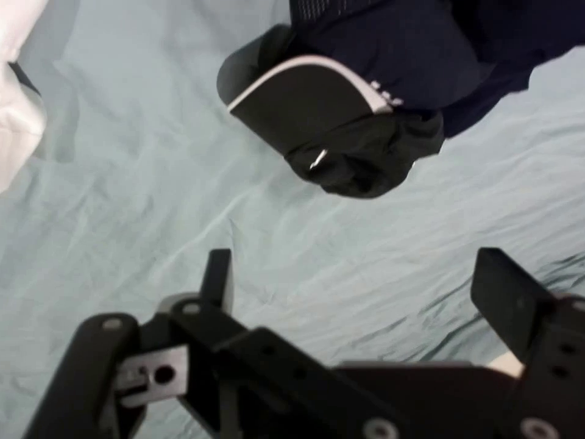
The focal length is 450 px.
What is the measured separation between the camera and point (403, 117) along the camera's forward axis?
0.425 metres

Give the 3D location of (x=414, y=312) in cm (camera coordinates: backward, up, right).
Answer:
(-107.1, -22.0, 28.7)

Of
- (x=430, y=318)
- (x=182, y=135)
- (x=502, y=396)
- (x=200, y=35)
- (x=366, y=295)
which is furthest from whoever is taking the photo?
(x=430, y=318)

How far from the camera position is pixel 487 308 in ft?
0.508

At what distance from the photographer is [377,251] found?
78.7 centimetres

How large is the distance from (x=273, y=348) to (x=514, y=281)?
0.084 metres

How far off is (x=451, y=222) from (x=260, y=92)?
52.4cm

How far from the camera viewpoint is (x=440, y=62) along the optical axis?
38.6 centimetres

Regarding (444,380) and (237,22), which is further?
(237,22)

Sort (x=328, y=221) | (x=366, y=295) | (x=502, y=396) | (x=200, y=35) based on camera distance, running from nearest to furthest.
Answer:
(x=502, y=396), (x=200, y=35), (x=328, y=221), (x=366, y=295)

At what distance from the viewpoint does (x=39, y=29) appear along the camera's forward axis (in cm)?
32.1

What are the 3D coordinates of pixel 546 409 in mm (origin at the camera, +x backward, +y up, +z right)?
(-75, -31, 41)

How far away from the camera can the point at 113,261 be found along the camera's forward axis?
1.861 feet

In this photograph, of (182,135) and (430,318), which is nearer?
(182,135)

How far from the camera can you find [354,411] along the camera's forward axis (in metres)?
0.073

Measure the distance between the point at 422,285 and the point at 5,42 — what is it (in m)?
0.867

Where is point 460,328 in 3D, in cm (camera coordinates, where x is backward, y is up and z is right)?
(-125.3, -29.9, 46.1)

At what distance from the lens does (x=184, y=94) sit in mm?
412

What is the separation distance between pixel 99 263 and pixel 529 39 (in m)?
0.521

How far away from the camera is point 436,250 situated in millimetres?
863

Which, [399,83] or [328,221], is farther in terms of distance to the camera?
[328,221]

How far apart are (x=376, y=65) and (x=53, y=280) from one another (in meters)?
0.460

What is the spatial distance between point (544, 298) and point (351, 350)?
1.061 meters
